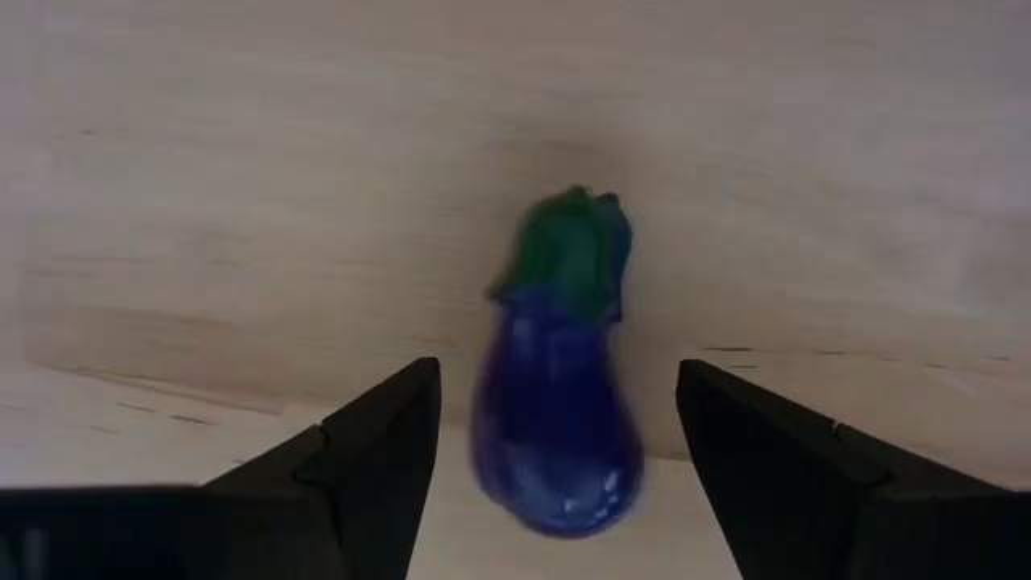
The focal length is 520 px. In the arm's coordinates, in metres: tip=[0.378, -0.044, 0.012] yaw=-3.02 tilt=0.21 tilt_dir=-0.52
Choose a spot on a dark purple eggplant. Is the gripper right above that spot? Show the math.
Dark purple eggplant: pixel (556, 426)
Where the gripper would land: (567, 386)
Offset right in the image ≈ -0.001 m
Offset up in the image ≈ -0.004 m
Image right, in the arm's axes = (cos(yaw), sin(yaw)) = (cos(-3.02), sin(-3.02)) = (-0.993, -0.121)
Image up, in the arm's axes = (-sin(yaw), cos(yaw)) = (0.121, -0.993)
Move = offset right × image right + offset up × image up = -0.001 × (-0.993, -0.121) + (-0.004) × (0.121, -0.993) = (0.001, 0.004) m
New position = tip + move = (0.378, -0.044) + (0.001, 0.004) = (0.379, -0.040) m
Distance to move = √(0.001² + 0.004²) = 0.004 m
Lined up (within 0.02 m)? 0.004 < 0.02, so yes
